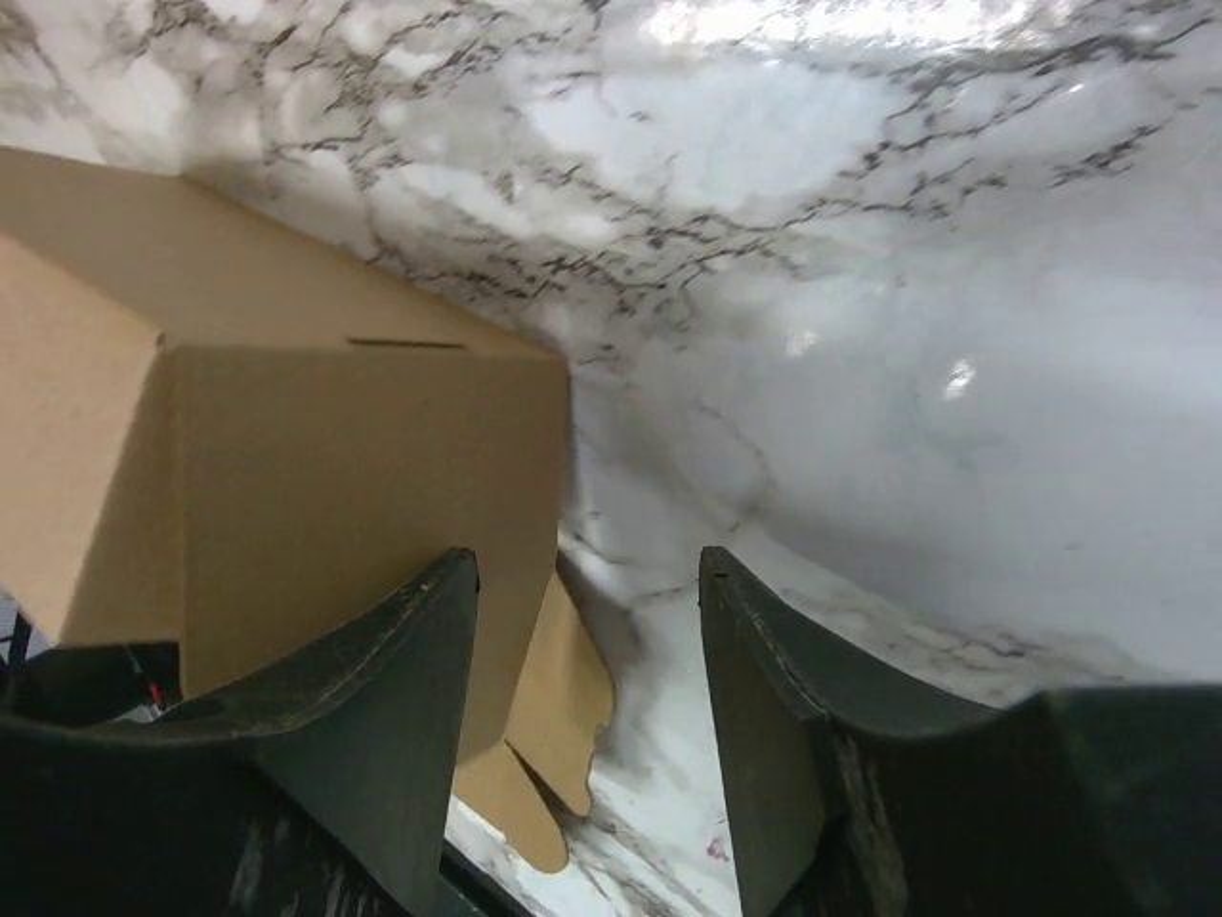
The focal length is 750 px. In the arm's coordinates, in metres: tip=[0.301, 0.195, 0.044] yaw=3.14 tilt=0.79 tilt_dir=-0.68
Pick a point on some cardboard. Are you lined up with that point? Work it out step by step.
Cardboard: pixel (252, 425)
Spot straight below the gripper: (675, 504)
Offset right in the picture ≈ -0.023 m
Offset up in the picture ≈ 0.039 m
Picture right, in the arm's axes = (cos(yaw), sin(yaw)) = (cos(3.14), sin(3.14)) = (-1.000, 0.002)
Picture up, in the arm's axes = (-sin(yaw), cos(yaw)) = (-0.002, -1.000)
Move = offset right * picture right + offset up * picture up = -0.023 * (-1.000, 0.002) + 0.039 * (-0.002, -1.000) = (0.023, -0.039) m
New position = tip + move = (0.301, 0.195) + (0.023, -0.039) = (0.324, 0.156) m
Length of the move = sqrt(0.023^2 + (-0.039)^2) = 0.045 m
Lined up (within 0.02 m)? 0.045 >= 0.02, so no
